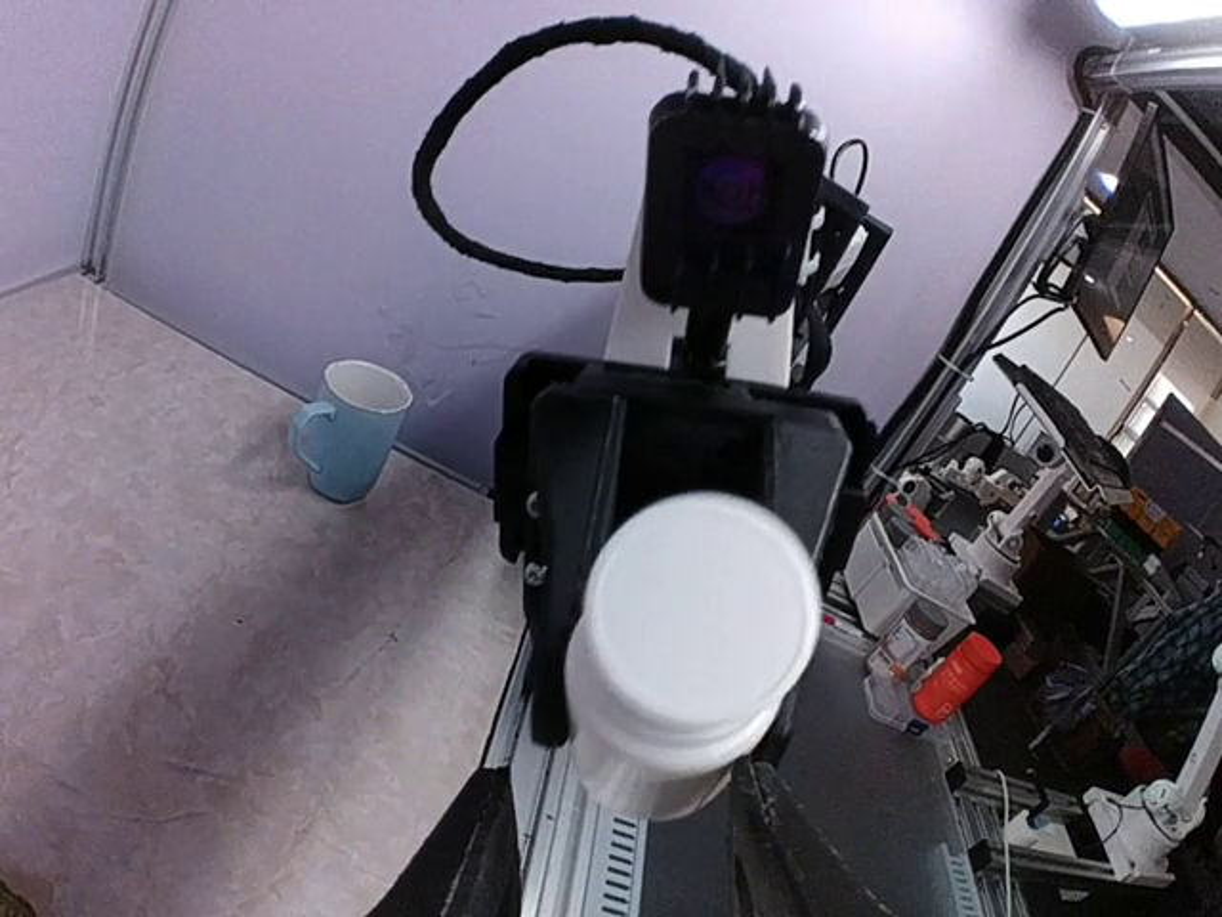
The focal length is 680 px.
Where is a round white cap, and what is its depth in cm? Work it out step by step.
Pixel: (701, 593)
Edge pixels: (684, 730), (721, 493)
Size in the image = √((721 - 684)² + (730 - 493)²) = 240 px
Physical size ≈ 3.0 cm
Distance from the camera = focal length × physical size / size in the image = 680 × 3.0 / 240 = 8.5 cm
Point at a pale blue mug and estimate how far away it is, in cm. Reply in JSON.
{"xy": [340, 434], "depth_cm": 53.5}
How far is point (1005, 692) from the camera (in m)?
2.816
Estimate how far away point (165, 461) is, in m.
0.508
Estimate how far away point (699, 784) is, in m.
0.089
